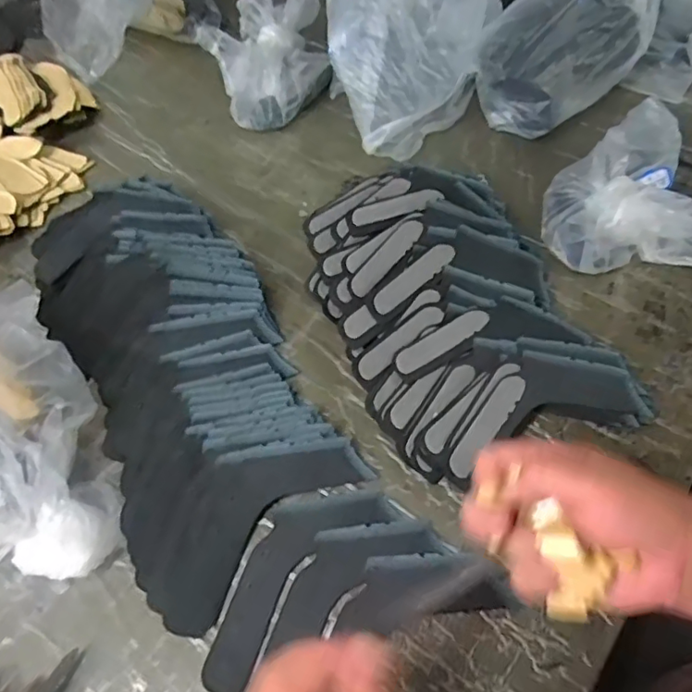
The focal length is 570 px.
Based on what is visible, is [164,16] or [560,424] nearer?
[560,424]

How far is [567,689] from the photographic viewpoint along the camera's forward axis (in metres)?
0.327

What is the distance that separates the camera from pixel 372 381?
1.424 ft

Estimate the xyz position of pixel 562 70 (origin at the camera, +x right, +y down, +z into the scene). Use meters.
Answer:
(0.214, -0.271, 0.543)

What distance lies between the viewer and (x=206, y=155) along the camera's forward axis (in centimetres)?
63.3

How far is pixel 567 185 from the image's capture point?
1.676 ft

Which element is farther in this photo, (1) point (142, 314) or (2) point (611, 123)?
(2) point (611, 123)

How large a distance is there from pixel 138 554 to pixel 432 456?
207 millimetres

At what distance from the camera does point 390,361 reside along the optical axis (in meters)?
0.439

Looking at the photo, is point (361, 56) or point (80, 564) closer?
point (80, 564)

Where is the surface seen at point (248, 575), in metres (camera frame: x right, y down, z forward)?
(-0.064, 0.152, 0.387)

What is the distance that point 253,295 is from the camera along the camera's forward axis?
48.8 centimetres

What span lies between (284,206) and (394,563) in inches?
14.25

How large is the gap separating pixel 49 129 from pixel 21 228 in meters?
0.147

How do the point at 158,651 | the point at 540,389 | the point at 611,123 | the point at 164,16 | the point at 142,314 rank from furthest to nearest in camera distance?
the point at 164,16, the point at 611,123, the point at 142,314, the point at 540,389, the point at 158,651

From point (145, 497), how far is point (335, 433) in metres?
0.139

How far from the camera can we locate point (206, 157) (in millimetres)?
631

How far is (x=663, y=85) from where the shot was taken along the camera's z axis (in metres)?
0.598

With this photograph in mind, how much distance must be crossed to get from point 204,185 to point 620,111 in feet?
1.471

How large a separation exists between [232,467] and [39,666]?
16.4 centimetres

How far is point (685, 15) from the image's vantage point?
58.5cm

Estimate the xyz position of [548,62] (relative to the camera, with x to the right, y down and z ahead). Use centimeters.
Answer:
(19.4, -27.2, 53.0)

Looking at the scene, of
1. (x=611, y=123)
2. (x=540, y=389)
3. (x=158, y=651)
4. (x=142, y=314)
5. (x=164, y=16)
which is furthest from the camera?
(x=164, y=16)
